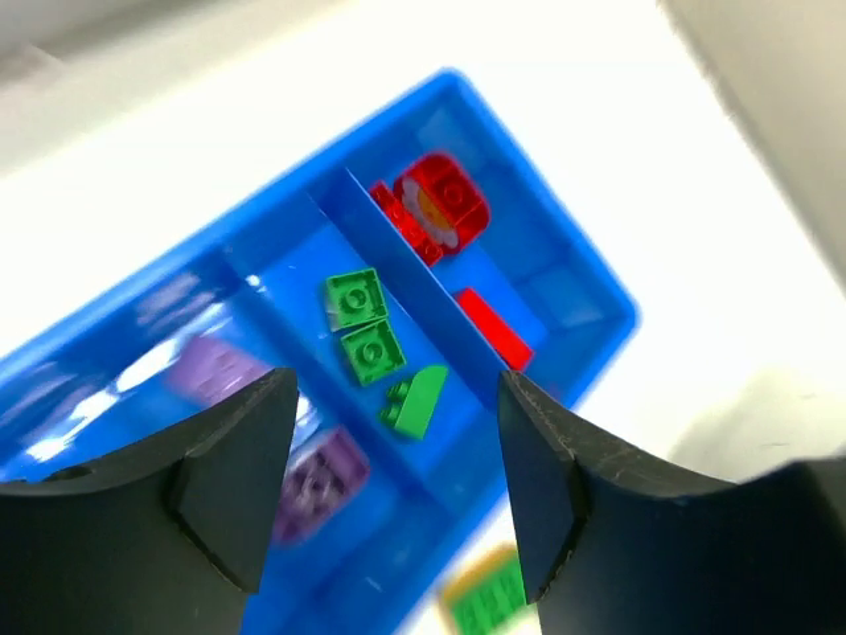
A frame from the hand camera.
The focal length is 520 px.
Listing the purple lego at column 209, row 371 and the green lego at column 413, row 397 by position from left to right, someone accidentally reversed the order. Which ended up first, the green lego at column 413, row 397 or the purple lego at column 209, row 371? the green lego
For someone facing the camera, would it be right to tell them the small green studded plastic brick at column 353, row 294 is on their right compared to the purple lego at column 209, row 371? no
